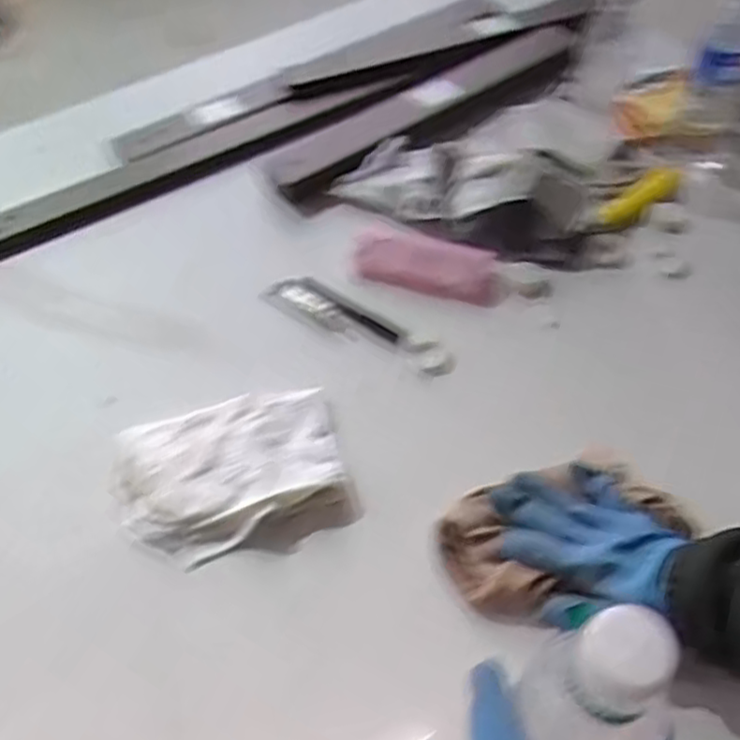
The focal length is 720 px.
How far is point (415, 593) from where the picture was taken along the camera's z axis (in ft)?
1.98

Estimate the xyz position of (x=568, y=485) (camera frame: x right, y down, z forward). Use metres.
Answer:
(0.173, 0.101, 0.629)

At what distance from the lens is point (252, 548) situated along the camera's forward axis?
622mm

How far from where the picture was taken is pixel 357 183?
2.938ft

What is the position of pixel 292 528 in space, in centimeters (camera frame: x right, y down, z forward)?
(-6.8, 13.9, 63.0)

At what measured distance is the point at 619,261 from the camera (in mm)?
846

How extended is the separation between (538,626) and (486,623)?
0.135ft

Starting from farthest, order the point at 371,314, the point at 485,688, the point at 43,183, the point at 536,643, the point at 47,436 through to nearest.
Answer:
the point at 43,183 > the point at 371,314 > the point at 47,436 > the point at 536,643 > the point at 485,688

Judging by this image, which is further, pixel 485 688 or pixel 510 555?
pixel 510 555

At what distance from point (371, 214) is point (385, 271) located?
8.1cm

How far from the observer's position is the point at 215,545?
621 millimetres

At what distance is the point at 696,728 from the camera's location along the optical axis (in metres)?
0.53

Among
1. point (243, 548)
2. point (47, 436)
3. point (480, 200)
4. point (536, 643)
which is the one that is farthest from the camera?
point (480, 200)

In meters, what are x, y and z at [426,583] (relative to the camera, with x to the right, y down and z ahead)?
(0.048, 0.179, 0.605)

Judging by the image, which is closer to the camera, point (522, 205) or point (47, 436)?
point (47, 436)

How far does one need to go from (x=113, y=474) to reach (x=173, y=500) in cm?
6.3

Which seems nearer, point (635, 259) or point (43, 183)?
point (635, 259)

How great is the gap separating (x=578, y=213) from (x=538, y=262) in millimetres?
89

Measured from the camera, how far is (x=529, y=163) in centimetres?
82.1

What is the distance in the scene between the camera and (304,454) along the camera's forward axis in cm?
66.4

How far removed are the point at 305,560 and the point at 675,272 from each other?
1.784 ft

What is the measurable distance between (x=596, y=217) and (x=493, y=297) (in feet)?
0.58

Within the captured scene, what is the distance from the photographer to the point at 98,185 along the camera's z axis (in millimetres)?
987
